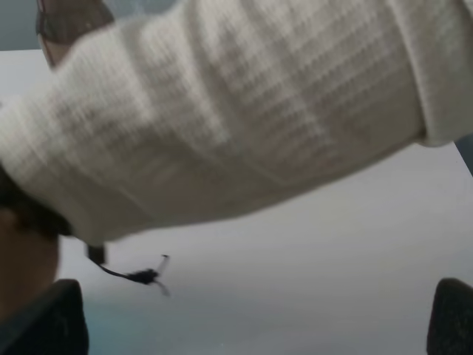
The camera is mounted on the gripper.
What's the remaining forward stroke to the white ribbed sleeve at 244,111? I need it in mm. 74 millimetres
